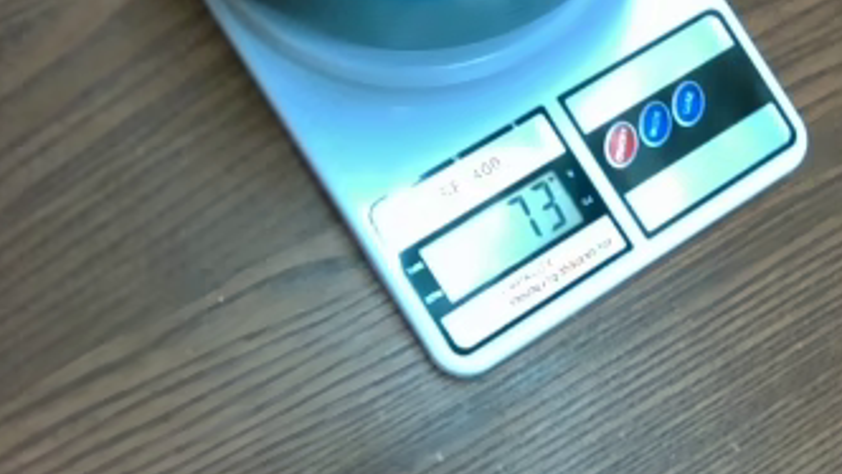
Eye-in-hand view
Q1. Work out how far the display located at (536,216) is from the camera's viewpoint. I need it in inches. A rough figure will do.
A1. 10 inches or so.

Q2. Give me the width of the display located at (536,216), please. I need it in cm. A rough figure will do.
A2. 2 centimetres or so.

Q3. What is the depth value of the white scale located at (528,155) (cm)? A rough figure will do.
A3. 27 centimetres from the camera.

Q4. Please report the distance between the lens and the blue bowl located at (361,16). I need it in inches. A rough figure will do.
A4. Estimated at 8 inches.

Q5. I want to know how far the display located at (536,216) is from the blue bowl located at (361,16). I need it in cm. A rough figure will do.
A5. About 9 centimetres, straight-line.

